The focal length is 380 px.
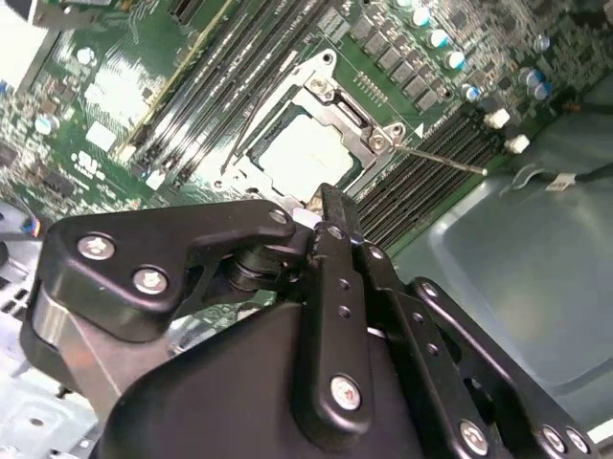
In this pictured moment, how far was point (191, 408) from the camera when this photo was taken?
5.6 centimetres

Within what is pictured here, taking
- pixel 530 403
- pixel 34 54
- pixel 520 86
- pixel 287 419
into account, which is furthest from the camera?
pixel 520 86

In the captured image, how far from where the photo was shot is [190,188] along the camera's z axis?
0.234 metres

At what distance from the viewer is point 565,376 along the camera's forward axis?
0.455ft

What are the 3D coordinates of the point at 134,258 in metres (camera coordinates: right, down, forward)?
(-0.032, 0.006, 0.072)

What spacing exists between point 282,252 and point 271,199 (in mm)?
128

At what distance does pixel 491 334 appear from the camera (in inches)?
6.81

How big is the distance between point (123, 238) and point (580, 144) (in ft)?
0.730

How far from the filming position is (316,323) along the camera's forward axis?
0.076m

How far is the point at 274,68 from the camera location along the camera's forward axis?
20.2 cm

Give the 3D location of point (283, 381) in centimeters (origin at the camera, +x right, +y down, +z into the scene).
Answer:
(-0.4, 2.8, 6.8)

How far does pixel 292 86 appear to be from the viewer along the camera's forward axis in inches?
8.10

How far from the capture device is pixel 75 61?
198 mm

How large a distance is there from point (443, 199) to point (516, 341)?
0.105m

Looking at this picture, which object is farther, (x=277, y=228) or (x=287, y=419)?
(x=277, y=228)

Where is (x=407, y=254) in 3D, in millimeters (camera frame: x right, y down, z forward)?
(69, 18, 254)

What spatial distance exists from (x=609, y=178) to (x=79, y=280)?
0.216 m

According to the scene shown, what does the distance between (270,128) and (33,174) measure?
0.482 feet

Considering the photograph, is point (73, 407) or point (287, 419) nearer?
point (287, 419)

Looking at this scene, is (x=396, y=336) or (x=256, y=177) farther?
(x=256, y=177)

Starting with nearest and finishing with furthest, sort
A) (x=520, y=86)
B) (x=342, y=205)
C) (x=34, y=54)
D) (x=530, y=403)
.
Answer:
1. (x=530, y=403)
2. (x=342, y=205)
3. (x=34, y=54)
4. (x=520, y=86)

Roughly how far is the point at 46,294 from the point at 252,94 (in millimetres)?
164

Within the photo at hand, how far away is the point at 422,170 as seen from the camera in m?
0.232
